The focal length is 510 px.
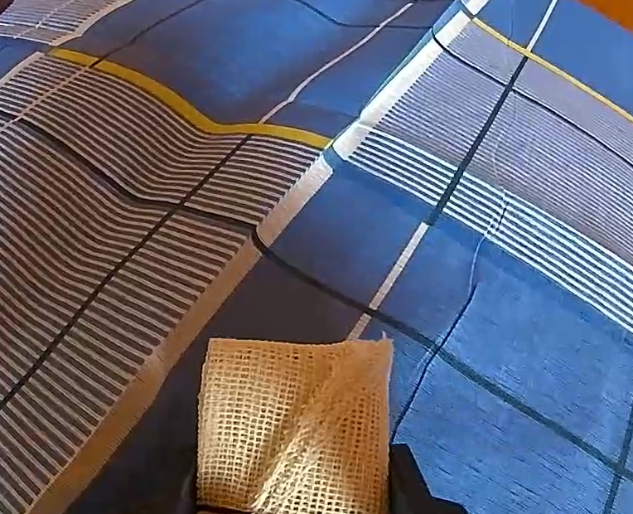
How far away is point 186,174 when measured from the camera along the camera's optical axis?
172 millimetres

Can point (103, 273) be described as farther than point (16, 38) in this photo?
No

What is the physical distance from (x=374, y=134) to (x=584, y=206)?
0.091m

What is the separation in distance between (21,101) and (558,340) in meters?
0.232

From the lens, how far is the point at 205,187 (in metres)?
0.168

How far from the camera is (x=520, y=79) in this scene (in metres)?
0.236

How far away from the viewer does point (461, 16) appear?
0.254 m

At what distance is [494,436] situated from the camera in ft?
0.423

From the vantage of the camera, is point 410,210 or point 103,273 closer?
point 103,273

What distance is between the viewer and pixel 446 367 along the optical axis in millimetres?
139

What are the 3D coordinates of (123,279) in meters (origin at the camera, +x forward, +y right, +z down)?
(0.144, -0.057, 0.006)

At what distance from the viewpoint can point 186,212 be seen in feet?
0.526

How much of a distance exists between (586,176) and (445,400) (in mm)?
132

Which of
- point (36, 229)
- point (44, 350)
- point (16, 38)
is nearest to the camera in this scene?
point (44, 350)

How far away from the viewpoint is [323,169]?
17.5 centimetres

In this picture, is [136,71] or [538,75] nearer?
[136,71]

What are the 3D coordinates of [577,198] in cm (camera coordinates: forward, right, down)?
(19.2, 10.8, -2.7)

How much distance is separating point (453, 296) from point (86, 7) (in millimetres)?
252

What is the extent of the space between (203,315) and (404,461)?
0.221ft

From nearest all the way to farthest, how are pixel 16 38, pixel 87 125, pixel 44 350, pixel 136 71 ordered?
pixel 44 350, pixel 87 125, pixel 136 71, pixel 16 38

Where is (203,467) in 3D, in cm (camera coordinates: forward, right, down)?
(9.9, -2.4, 4.4)

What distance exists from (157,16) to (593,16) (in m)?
0.273

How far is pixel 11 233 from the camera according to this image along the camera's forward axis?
15.2 centimetres
